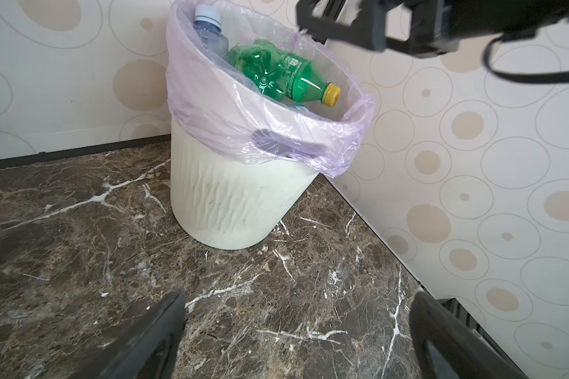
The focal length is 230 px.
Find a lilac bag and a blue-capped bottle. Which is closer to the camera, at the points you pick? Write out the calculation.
Lilac bag: pixel (249, 128), depth ≈ 21.4 cm
Blue-capped bottle: pixel (206, 14), depth ≈ 29.6 cm
Compare the depths: 21.4 < 29.6
Answer: lilac bag
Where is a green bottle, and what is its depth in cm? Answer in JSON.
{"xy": [283, 74], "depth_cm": 33.7}
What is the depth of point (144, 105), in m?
0.47
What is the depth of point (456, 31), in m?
0.14
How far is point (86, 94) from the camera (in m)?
0.39
